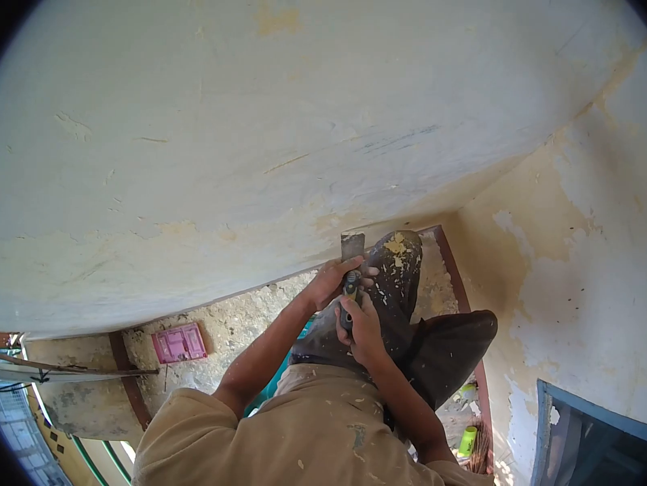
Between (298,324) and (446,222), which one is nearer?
(298,324)

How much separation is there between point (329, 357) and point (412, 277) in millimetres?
263

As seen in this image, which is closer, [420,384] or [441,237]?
[420,384]

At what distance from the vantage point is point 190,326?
3.229ft

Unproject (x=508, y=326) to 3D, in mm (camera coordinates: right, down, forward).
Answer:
(535, 243, 542)

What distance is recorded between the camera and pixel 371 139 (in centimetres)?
19.1

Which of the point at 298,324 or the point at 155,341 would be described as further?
the point at 155,341

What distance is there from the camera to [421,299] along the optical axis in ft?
3.077

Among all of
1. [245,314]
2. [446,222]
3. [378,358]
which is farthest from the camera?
[245,314]

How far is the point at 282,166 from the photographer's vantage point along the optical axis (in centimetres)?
18.9

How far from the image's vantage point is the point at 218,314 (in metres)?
1.002

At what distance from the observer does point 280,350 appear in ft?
1.254

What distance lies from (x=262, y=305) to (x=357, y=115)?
0.957 m

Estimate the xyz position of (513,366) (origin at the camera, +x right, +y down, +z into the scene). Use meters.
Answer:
(0.579, 0.380, 0.525)

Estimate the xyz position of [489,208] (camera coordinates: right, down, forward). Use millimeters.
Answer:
(416, -88, 519)

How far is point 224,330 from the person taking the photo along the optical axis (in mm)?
985

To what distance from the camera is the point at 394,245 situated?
55.9cm

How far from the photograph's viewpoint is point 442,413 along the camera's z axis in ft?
2.710

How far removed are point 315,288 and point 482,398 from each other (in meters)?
1.006

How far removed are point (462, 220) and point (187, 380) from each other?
1362 millimetres

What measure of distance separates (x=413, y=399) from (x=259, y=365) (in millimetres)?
261

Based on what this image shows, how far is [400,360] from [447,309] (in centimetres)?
57.8

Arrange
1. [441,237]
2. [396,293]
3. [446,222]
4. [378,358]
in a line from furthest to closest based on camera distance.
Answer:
[441,237]
[446,222]
[396,293]
[378,358]
